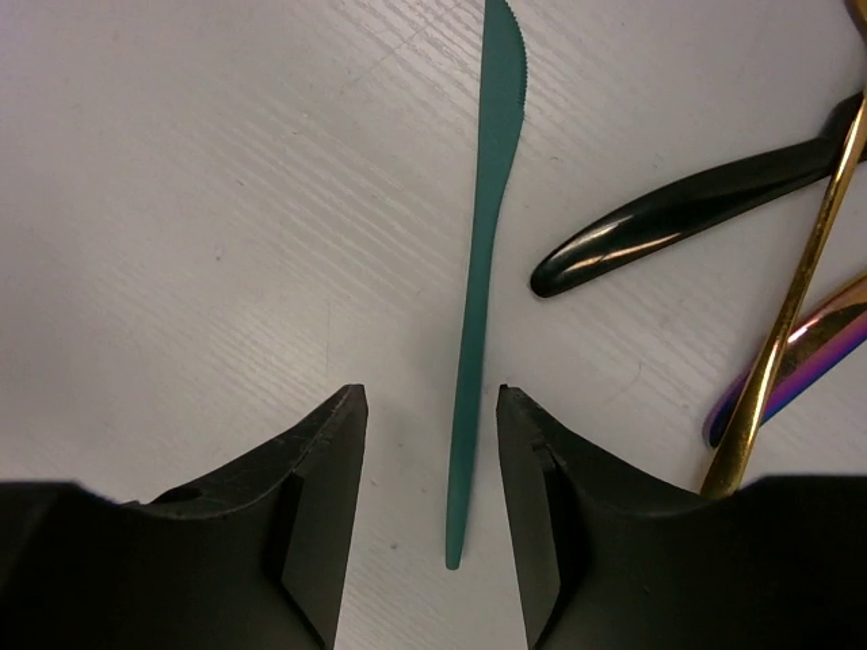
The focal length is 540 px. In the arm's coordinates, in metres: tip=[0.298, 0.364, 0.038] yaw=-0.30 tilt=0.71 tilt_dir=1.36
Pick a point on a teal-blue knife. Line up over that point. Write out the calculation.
Teal-blue knife: at (474, 339)
Going straight down, the gripper lands at: (437, 371)
Error right in the image ≈ 0.012 m
Error up in the image ≈ 0.011 m
Image right, in the arm's axes = (cos(yaw), sin(yaw)) = (cos(-0.30), sin(-0.30)) = (0.955, -0.296)
Image up, in the arm's axes = (-sin(yaw), cos(yaw)) = (0.296, 0.955)
Move = error right × image right + error up × image up = 0.012 × (0.955, -0.296) + 0.011 × (0.296, 0.955) = (0.015, 0.007) m
Target = tip + move = (0.298, 0.364) + (0.015, 0.007) = (0.313, 0.371) m
Length of the move = √(0.015² + 0.007²) = 0.017 m
Lined up before moving (within 0.02 m)? 0.017 < 0.02, so yes
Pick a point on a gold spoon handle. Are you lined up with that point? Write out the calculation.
Gold spoon handle: at (793, 312)
Going straight down, the gripper lands at: (437, 371)
Error right in the image ≈ 0.111 m
Error up in the image ≈ 0.021 m
Image right, in the arm's axes = (cos(yaw), sin(yaw)) = (cos(-0.30), sin(-0.30)) = (0.955, -0.296)
Image up, in the arm's axes = (-sin(yaw), cos(yaw)) = (0.296, 0.955)
Move = error right × image right + error up × image up = 0.111 × (0.955, -0.296) + 0.021 × (0.296, 0.955) = (0.112, -0.013) m
Target = tip + move = (0.298, 0.364) + (0.112, -0.013) = (0.410, 0.351) m
Length of the move = √(0.112² + (-0.013)²) = 0.113 m
Lined up (within 0.02 m)? 0.113 ≥ 0.02, so no
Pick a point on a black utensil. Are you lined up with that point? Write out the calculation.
Black utensil: at (678, 218)
Going straight down, the gripper lands at: (437, 371)
Error right in the image ≈ 0.075 m
Error up in the image ≈ 0.049 m
Image right, in the arm's axes = (cos(yaw), sin(yaw)) = (cos(-0.30), sin(-0.30)) = (0.955, -0.296)
Image up, in the arm's axes = (-sin(yaw), cos(yaw)) = (0.296, 0.955)
Move = error right × image right + error up × image up = 0.075 × (0.955, -0.296) + 0.049 × (0.296, 0.955) = (0.086, 0.025) m
Target = tip + move = (0.298, 0.364) + (0.086, 0.025) = (0.384, 0.389) m
Length of the move = √(0.086² + 0.025²) = 0.090 m
Lined up (within 0.02 m)? 0.090 ≥ 0.02, so no
